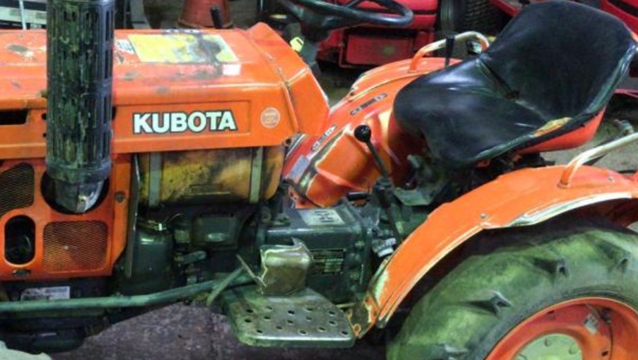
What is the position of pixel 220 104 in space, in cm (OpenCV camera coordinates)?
(-22, -17, 212)

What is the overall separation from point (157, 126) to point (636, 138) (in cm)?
113

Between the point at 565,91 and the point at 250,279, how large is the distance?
1.11 m

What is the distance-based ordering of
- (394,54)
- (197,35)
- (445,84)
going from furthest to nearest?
(394,54), (445,84), (197,35)

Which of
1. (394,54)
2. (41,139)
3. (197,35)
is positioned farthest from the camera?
(394,54)

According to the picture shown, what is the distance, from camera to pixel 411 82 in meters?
2.99

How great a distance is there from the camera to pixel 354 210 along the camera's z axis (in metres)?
2.56

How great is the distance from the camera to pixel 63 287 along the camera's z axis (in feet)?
7.51

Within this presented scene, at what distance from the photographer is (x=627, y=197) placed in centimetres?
229

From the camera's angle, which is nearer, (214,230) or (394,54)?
(214,230)

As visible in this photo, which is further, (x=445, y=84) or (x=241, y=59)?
(x=445, y=84)

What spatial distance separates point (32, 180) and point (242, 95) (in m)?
0.50

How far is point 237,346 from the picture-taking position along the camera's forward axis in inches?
118

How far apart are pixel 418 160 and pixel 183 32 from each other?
0.80 meters

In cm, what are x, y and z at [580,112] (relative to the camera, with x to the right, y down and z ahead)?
(69, -18, 257)

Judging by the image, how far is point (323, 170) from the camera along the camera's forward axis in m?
2.91

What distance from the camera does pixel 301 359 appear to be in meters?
2.96

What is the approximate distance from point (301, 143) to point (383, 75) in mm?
504

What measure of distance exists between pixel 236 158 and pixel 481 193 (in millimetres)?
617

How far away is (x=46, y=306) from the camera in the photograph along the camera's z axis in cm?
219

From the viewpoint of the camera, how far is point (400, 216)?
257 centimetres

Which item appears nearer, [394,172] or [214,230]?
[214,230]

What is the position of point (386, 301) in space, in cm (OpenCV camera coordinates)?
(16, 28, 223)
